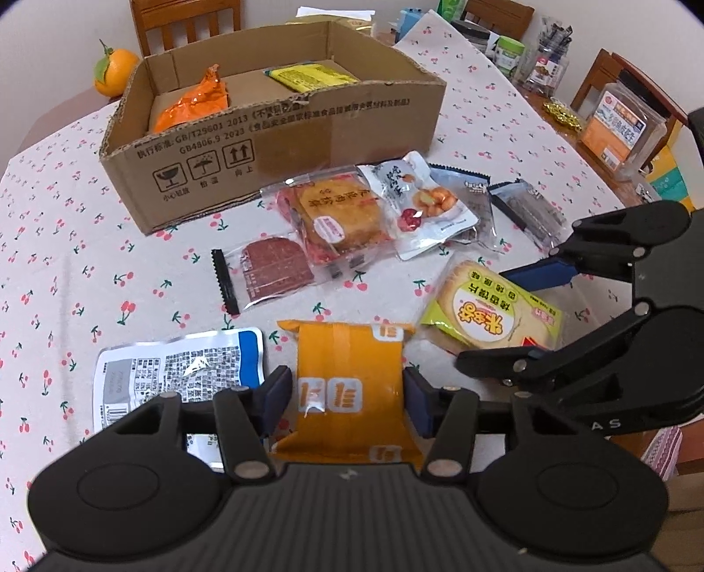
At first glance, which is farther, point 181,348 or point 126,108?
point 126,108

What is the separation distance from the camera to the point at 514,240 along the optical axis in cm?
23.7

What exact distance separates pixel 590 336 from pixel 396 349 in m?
0.089

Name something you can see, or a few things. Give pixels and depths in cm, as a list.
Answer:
- orange fruit (115,76): 30.6 cm
- orange wrapper (193,100): 25.3 cm
- open cardboard box (281,145): 20.5 cm
- white-and-blue packet (177,374): 16.3 cm
- yellow packet (311,75): 29.4 cm
- orange snack packet (349,387): 14.0 cm

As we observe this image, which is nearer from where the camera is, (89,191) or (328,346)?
(328,346)

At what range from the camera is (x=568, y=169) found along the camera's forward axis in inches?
12.21

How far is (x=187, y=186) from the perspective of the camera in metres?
0.197

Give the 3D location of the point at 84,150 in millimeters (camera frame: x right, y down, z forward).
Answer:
(-322, -177, 272)

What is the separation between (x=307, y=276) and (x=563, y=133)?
443 mm

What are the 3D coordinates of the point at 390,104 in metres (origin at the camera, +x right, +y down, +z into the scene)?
(0.031, -0.140, 0.210)

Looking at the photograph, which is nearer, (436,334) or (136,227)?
(436,334)

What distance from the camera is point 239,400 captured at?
0.297 feet

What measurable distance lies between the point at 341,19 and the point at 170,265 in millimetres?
447

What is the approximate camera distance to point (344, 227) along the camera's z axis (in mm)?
193

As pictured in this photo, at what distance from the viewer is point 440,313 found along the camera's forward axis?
0.584 ft

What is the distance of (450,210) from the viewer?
8.62 inches

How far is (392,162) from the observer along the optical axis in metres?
0.241

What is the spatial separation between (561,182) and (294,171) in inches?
11.20
